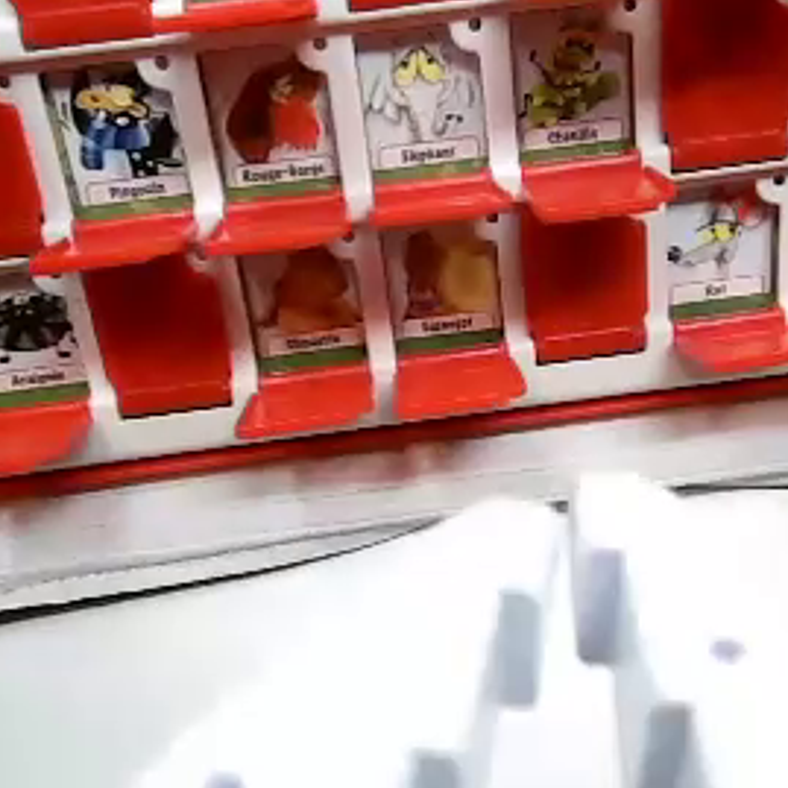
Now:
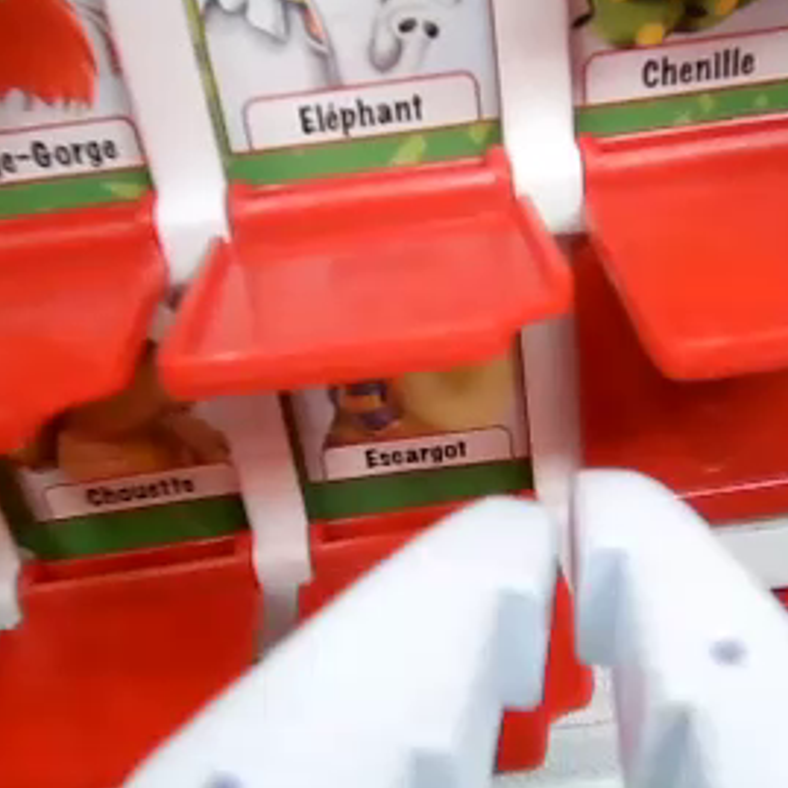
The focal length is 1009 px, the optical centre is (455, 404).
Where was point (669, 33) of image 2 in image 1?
[559, 120]
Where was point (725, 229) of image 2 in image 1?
[575, 188]
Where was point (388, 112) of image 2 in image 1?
[440, 153]
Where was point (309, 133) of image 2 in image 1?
[406, 161]
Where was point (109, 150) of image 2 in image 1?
[321, 169]
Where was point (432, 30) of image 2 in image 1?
[459, 118]
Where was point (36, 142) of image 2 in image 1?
[291, 165]
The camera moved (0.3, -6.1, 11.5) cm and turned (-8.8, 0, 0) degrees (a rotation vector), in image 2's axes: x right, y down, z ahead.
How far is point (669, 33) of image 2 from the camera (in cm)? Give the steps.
Match in image 1: (559, 120)
Lens distortion: small
With the camera's turn undone = (559, 120) rotated by (8.8, 0, 0) degrees = (565, -56)
Shift in x = 565 - 669 = -104 px
Pixels from centre = 565 - 455 = 110 px
Depth = (focal length * move right - pixels from centre * move ahead) / shift = (1009 * 0.3 - 110 * 11.5) / (-104) = (302.7 - 1265) / (-104) = -962.3 / (-104) = 9.3 cm
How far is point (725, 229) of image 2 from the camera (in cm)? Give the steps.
Match in image 1: (575, 188)
Lens distortion: small
With the camera's turn undone = (575, 188) rotated by (8.8, 0, 0) degrees = (581, 19)
Shift in y = 19 - 229 = -210 px
Pixels from centre = 19 - 404 = -385 px
Depth = (focal length * move down - pixels from centre * move ahead) / shift = (1009 * (-6.1) - (-385) * 11.5) / (-210) = (-6154.9 - (-4427.5)) / (-210) = -1727.4 / (-210) = 8.2 cm
